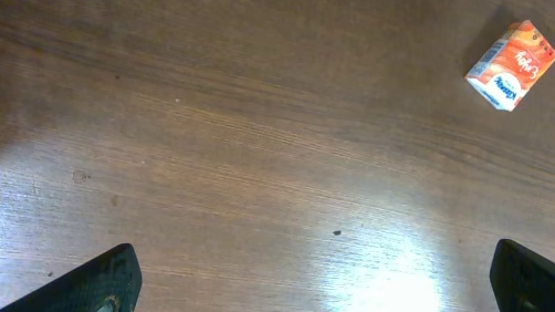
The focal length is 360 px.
Input: What would the small orange pack measure tip to tip?
Output: In the real world, the longest dimension of the small orange pack is about 3.1 inches.
Input: Tell me the distance from the camera to the small orange pack.
Output: The picture puts the small orange pack at a depth of 13.6 inches.
Input: Planning a pinch grasp on the small orange pack: how wide is it?
Output: The small orange pack measures 2.2 inches across.
